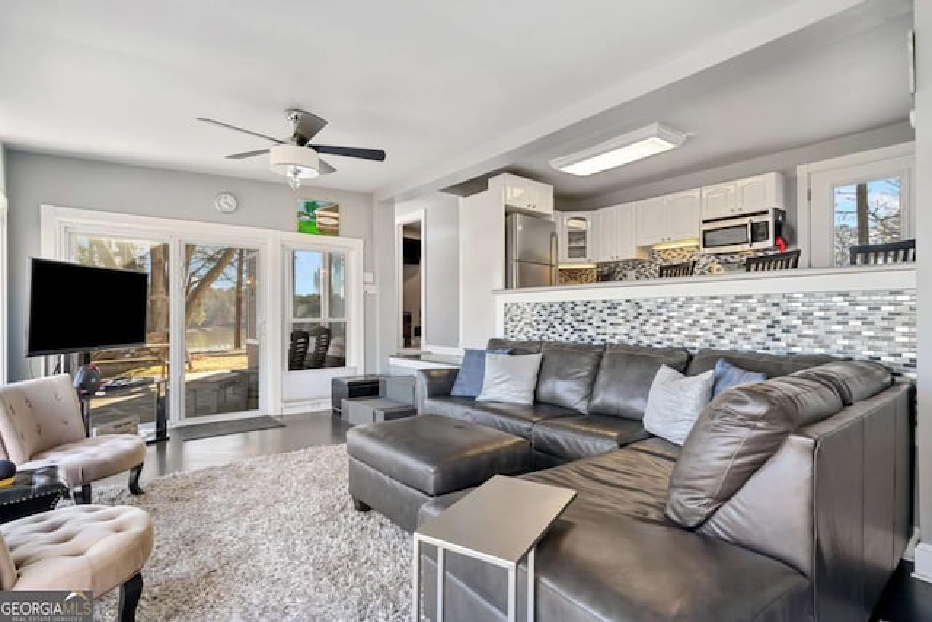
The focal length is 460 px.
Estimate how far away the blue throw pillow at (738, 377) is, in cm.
250.2
